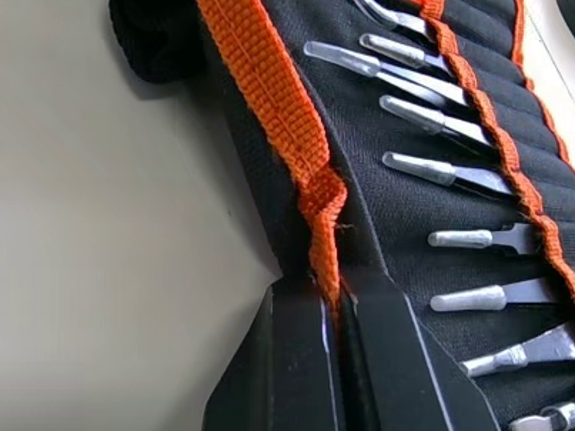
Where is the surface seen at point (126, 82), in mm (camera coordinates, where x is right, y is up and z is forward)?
(-31, 25, 107)

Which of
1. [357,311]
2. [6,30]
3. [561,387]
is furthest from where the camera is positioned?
[561,387]

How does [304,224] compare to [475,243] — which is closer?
[304,224]

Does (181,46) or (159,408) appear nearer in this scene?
(159,408)

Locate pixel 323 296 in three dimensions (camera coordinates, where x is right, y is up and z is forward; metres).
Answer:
(0.005, -0.012, 0.080)

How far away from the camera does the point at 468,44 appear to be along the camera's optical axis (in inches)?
7.24

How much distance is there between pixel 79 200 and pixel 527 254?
0.336 feet

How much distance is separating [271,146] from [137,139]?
0.081ft

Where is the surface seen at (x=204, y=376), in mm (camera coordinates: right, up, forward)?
(-13, -26, 89)

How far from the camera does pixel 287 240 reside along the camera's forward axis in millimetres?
102

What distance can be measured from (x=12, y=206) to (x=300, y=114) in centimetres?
5.0

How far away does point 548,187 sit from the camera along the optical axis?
159mm

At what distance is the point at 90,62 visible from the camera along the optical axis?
0.104 meters

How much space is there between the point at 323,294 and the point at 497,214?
75 millimetres

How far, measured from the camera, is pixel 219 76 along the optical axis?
0.103 m

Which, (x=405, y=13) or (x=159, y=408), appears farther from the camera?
(x=405, y=13)

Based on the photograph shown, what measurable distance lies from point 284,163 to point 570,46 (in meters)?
0.304

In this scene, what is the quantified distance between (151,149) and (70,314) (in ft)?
0.115

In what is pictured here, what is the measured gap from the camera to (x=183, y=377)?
0.087 metres

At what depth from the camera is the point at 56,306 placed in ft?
0.266

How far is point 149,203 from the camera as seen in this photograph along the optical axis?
0.320 ft

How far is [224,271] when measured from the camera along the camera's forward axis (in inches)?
3.94

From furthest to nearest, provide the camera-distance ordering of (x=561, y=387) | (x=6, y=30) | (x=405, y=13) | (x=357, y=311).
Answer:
(x=405, y=13) → (x=561, y=387) → (x=6, y=30) → (x=357, y=311)
